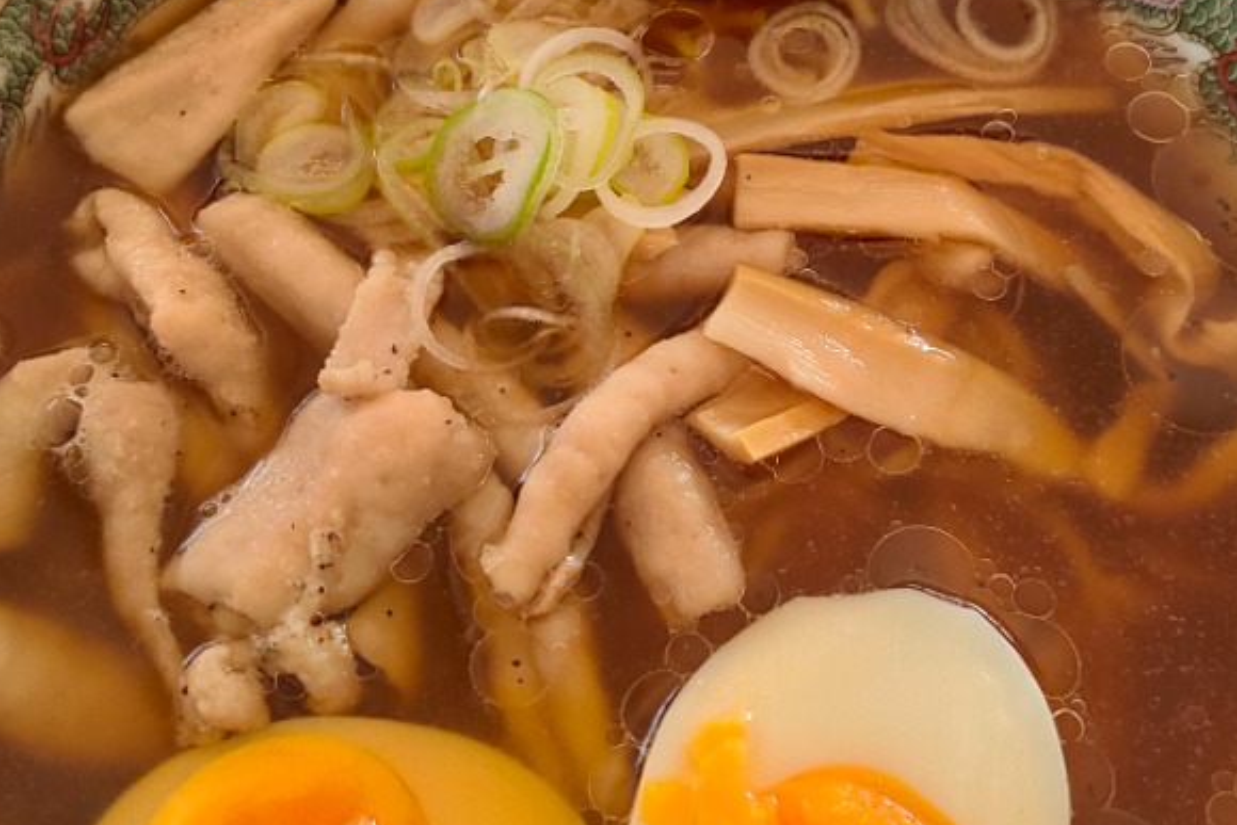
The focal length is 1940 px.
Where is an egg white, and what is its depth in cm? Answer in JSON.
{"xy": [894, 728], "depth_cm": 18.5}
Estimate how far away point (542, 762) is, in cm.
19.0
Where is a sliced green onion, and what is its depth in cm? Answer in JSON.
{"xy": [495, 163], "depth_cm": 21.6}
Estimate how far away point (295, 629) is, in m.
0.191
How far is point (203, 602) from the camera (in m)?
0.196
